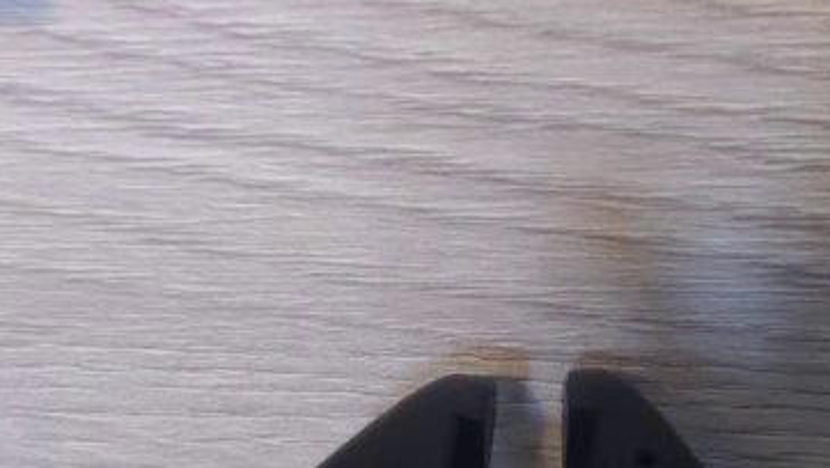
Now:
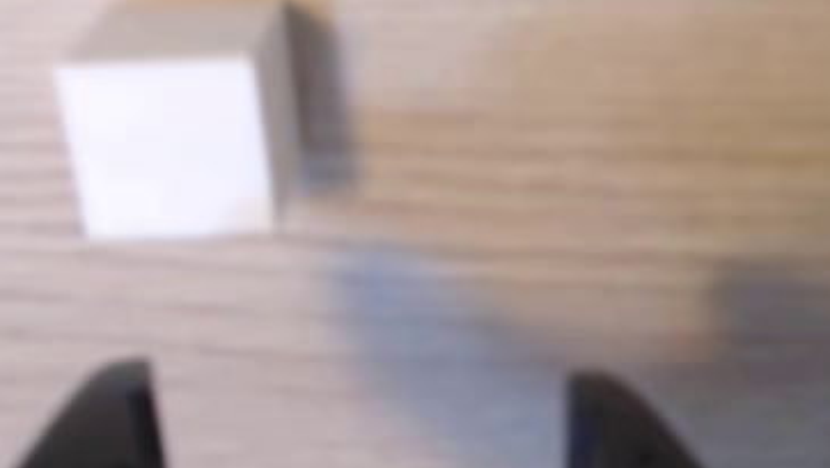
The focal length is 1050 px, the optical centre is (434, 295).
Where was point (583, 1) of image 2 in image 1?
out of view
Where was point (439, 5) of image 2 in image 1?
out of view
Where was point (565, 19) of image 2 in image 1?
out of view
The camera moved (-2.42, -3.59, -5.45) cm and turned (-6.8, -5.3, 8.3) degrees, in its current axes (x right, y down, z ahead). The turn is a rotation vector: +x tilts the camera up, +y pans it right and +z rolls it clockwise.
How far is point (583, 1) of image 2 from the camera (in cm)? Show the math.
Match in image 1: out of view, so can't triangulate
Estimated depth ≈ 13.8 cm
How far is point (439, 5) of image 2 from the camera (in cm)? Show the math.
Match in image 1: out of view, so can't triangulate
Estimated depth ≈ 13.8 cm
